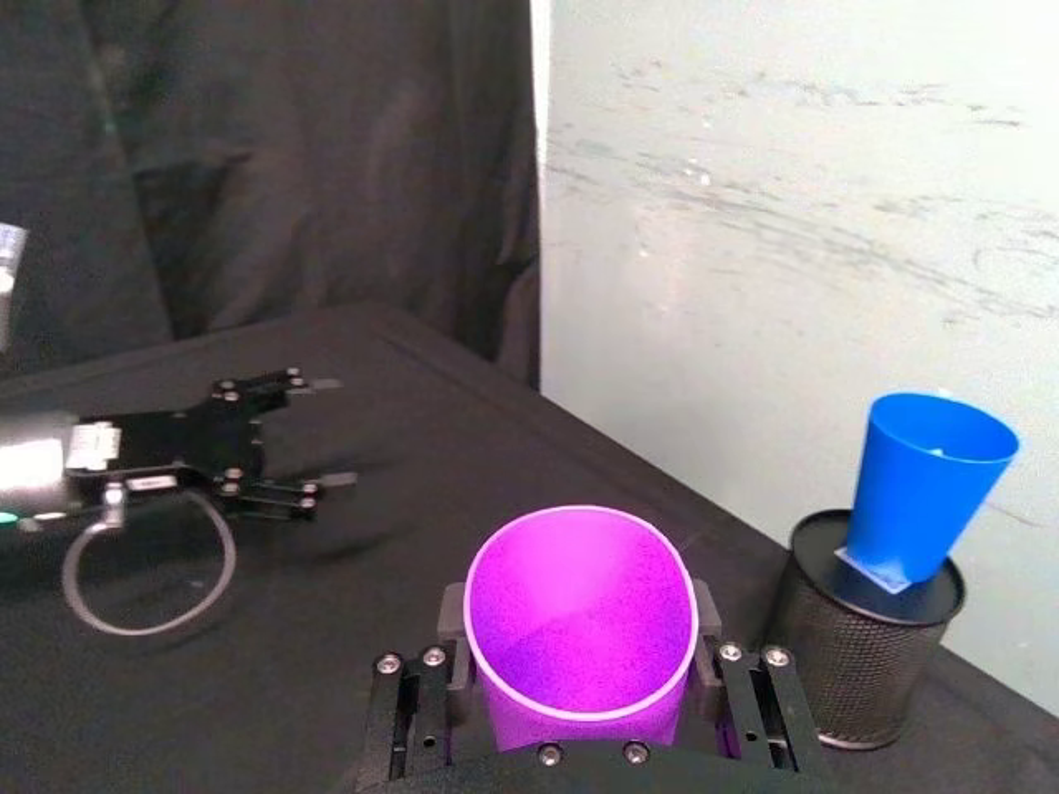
Query: From end to end, how long is the blue cup? (Unit: cm)
Result: About 9.8 cm.
